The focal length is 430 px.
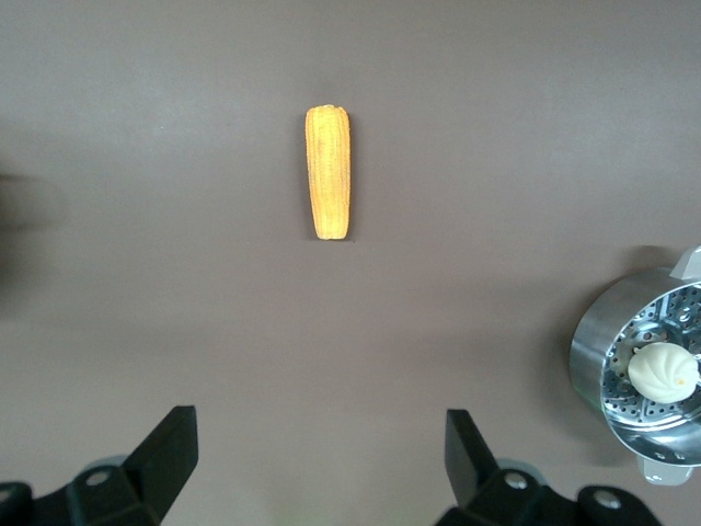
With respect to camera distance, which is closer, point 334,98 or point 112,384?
point 334,98

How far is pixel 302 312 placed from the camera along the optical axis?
56.4 centimetres

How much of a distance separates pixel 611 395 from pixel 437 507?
0.982 feet

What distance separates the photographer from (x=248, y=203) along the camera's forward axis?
0.535 metres

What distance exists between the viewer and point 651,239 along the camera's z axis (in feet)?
1.786

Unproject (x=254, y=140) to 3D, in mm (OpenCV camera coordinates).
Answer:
(-121, -152, 519)

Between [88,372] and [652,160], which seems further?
[88,372]

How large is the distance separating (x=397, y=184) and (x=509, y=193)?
0.143 m

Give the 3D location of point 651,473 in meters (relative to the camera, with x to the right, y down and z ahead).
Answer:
(0.384, 0.270, 0.542)

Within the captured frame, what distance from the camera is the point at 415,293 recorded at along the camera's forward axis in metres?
0.559

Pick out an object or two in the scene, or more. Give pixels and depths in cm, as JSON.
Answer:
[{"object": "white bun", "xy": [663, 372], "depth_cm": 53.9}]

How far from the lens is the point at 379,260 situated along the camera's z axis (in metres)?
0.550

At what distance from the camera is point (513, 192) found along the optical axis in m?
0.532

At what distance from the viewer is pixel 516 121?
515 millimetres

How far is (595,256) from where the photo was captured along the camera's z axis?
549 mm

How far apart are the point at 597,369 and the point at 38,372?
73.6cm

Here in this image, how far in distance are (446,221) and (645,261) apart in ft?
0.885
